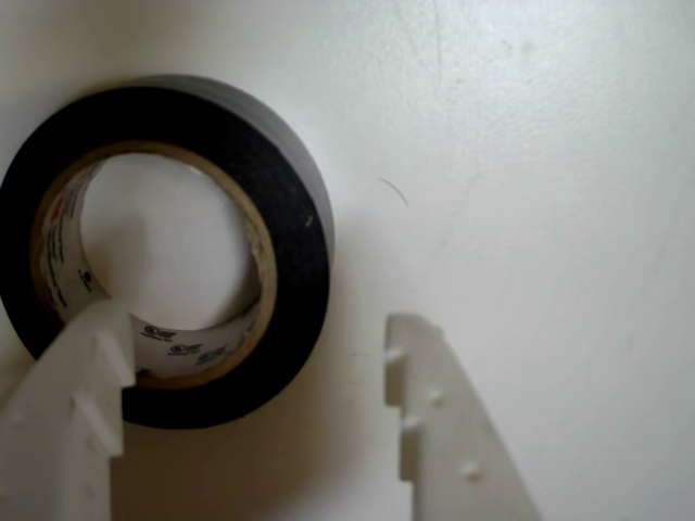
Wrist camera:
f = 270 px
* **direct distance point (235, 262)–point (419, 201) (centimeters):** 8
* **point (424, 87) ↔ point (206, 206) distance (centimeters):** 10
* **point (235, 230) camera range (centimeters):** 12
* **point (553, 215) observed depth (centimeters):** 11
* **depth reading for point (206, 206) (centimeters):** 11
